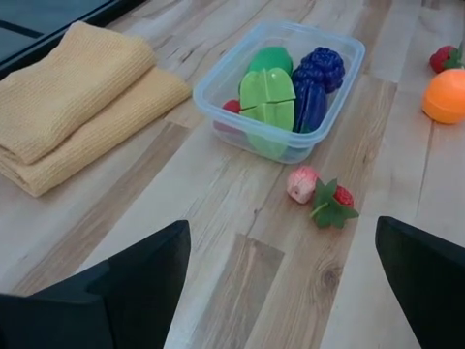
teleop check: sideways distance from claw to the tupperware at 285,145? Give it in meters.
Right: 0.016 meters
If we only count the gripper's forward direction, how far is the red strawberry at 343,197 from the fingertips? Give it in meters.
0.121 meters
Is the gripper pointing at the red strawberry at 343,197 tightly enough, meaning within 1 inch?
No
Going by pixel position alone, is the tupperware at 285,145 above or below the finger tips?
Above
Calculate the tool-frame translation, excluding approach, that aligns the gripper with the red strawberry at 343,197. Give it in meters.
Right: 0.057 meters, down: 0.039 meters
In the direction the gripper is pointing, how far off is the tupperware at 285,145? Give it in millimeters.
155 millimeters
